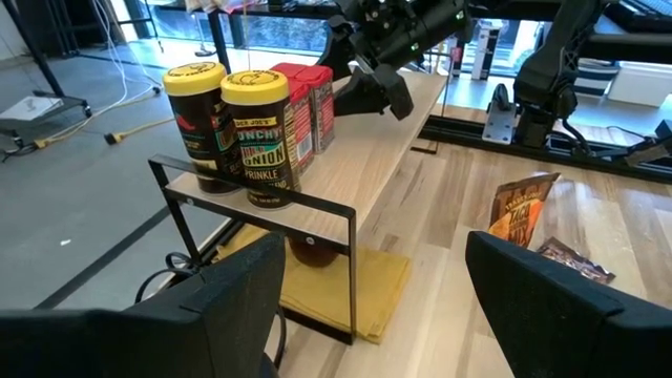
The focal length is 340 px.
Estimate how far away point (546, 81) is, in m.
0.532
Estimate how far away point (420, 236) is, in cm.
47.3
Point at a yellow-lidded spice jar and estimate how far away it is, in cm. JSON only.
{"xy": [255, 89], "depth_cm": 23.7}
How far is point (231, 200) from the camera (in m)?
0.308
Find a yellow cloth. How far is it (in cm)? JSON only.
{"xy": [313, 295], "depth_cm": 39.2}
